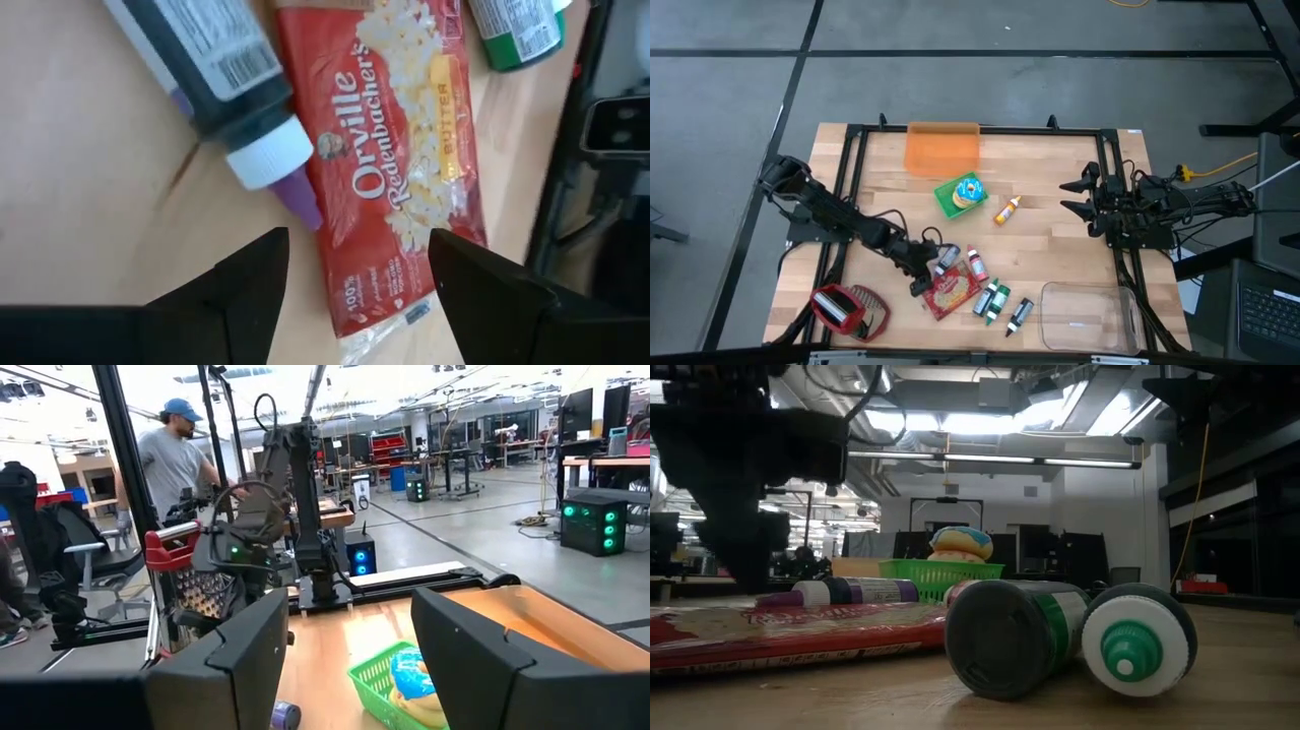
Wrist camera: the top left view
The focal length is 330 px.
<question>How far away from the viewer does the red popcorn packet at x=395, y=173 sit?</question>
<answer>154 millimeters.</answer>
<question>In this picture, the red popcorn packet at x=395, y=173 is left of the gripper or right?</question>
<answer>Right.</answer>
<question>vertical offset, wrist-cam image, gripper line to the red popcorn packet at x=395, y=173</question>
<answer>8 millimeters up.</answer>
